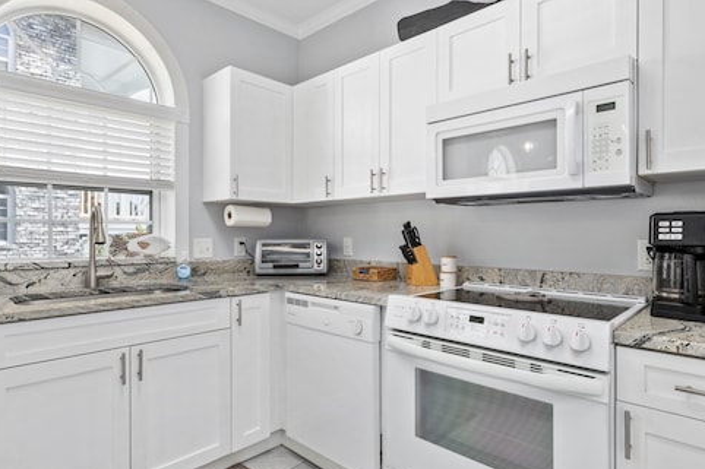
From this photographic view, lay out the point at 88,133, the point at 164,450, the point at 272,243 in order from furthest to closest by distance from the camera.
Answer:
the point at 272,243 > the point at 88,133 > the point at 164,450

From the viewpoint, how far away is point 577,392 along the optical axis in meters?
1.23

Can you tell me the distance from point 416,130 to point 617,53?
34.3 inches

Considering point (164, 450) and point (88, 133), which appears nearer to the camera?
point (164, 450)

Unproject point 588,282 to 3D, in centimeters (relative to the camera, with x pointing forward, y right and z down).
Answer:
(186, 102, 21)

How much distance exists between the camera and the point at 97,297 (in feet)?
6.10

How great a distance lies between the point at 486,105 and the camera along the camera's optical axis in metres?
1.74

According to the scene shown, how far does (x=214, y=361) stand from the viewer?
2036 mm

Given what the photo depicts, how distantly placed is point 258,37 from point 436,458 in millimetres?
2801

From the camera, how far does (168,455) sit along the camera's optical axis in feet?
6.11

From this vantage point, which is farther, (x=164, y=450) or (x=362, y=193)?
(x=362, y=193)

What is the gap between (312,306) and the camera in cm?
210

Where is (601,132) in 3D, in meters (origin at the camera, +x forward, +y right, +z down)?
(1.48, 0.85, -0.35)

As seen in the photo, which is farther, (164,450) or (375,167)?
(375,167)

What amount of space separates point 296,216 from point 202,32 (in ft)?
4.46

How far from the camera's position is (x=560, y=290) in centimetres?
194

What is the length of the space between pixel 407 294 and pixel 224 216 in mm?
1429

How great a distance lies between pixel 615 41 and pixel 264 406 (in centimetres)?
224

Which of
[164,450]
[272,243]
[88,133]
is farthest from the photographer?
[272,243]

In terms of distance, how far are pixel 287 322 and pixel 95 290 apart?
3.14ft

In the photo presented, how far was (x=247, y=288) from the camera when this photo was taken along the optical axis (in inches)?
85.7

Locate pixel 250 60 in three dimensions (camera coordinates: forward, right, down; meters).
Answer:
(2.94, -0.71, -1.20)

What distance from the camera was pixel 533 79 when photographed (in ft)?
5.40
